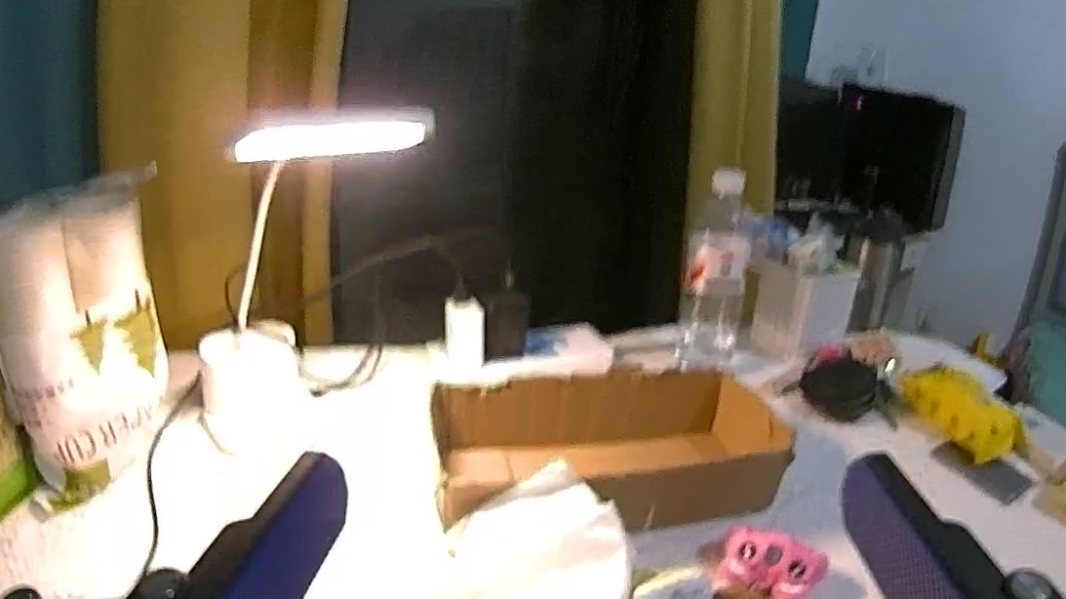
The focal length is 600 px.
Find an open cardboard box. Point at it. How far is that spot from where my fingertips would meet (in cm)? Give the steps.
Where the fingertips would meet: pixel (586, 448), depth: about 13.1 cm
Open cardboard box: pixel (610, 442), depth: about 50.8 cm
Forward = object depth - fingertip depth = 50.8 - 13.1 = 37.7 cm
Right of the fingertips: about 2.0 cm
Down from the fingertips: about 9.6 cm
Total distance = sqrt(forward^2 + right^2 + down^2) = sqrt(37.7^2 + 2.0^2 + 9.6^2) = 39.0 cm
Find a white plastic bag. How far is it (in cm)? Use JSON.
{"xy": [541, 554], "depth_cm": 30.7}
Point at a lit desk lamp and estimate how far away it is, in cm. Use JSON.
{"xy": [249, 344], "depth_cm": 44.9}
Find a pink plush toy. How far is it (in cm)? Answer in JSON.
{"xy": [775, 556], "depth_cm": 36.0}
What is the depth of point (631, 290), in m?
1.367
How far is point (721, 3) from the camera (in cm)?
106.7
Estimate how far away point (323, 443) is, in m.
0.456
